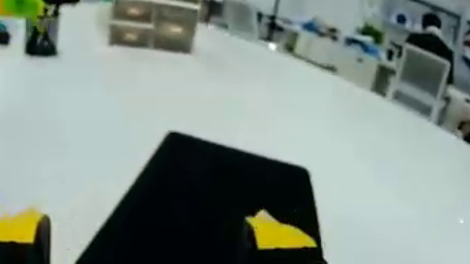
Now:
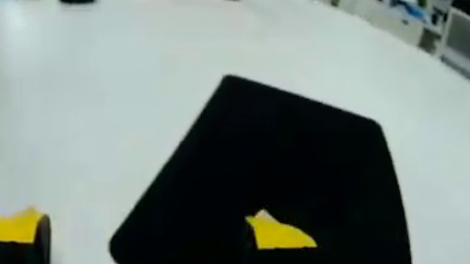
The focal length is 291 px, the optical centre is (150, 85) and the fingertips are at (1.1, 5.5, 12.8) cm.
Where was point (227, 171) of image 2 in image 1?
[168, 213]
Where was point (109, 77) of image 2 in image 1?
[71, 131]
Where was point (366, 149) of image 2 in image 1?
[293, 193]
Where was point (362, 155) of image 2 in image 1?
[288, 198]
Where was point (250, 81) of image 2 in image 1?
[192, 137]
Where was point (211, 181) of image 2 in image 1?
[154, 220]
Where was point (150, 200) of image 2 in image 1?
[108, 233]
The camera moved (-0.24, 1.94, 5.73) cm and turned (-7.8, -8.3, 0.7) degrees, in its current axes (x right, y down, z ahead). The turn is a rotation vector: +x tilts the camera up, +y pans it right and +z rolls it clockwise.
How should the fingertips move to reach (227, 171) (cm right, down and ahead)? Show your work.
Same point in image 1: (168, 213)
Lens distortion: too large to triangulate
Depth: about 20.1 cm
Right of the camera: about 5.6 cm
Down from the camera: about 6.3 cm
Offset = (right, down, depth) - fingertips = (5.6, 6.3, 20.1) - (1.1, 5.5, 12.8) = (4.5, 0.8, 7.3) cm
Is that point where the fingertips would close? no
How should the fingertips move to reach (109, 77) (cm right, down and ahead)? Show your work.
Same point in image 1: (71, 131)
Lens distortion: too large to triangulate
Depth: about 31.7 cm
Right of the camera = (x - centre x) * depth / focal length = (109 - 150) * 31.7 / 291 = -4.5 cm
Down from the camera = (y - centre y) * depth / focal length = (77 - 85) * 31.7 / 291 = -0.9 cm
Offset = (right, down, depth) - fingertips = (-4.5, -0.9, 31.7) - (1.1, 5.5, 12.8) = (-5.6, -6.4, 18.9) cm
Is that point where the fingertips would close? no
